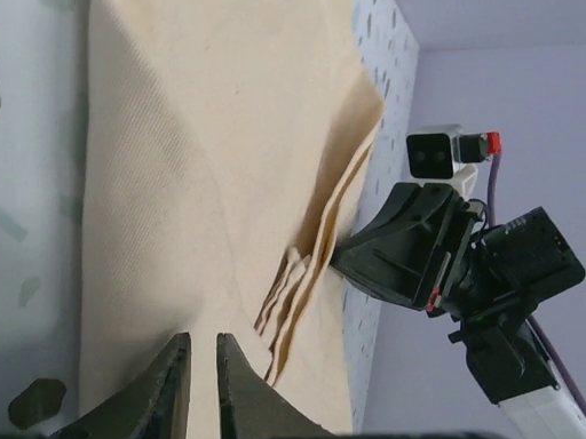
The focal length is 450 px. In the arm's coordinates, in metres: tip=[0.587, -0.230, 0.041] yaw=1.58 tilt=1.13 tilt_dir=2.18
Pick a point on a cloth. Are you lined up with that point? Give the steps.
Cloth: at (236, 105)
Spot straight below the gripper: (178, 330)
Offset right in the picture: about 0.062 m
Offset up in the picture: about 0.074 m
Picture right, in the arm's axes = (cos(yaw), sin(yaw)) = (cos(1.58), sin(1.58)) = (-0.009, 1.000)
Picture up, in the arm's axes = (-sin(yaw), cos(yaw)) = (-1.000, -0.009)
Move = offset right * picture right + offset up * picture up = 0.062 * (-0.009, 1.000) + 0.074 * (-1.000, -0.009) = (-0.075, 0.061) m
New position = tip + move = (0.587, -0.230) + (-0.075, 0.061) = (0.512, -0.169) m
Distance to move = sqrt((-0.075)^2 + 0.061^2) = 0.097 m
Lined up (within 0.02 m)? 0.097 >= 0.02, so no
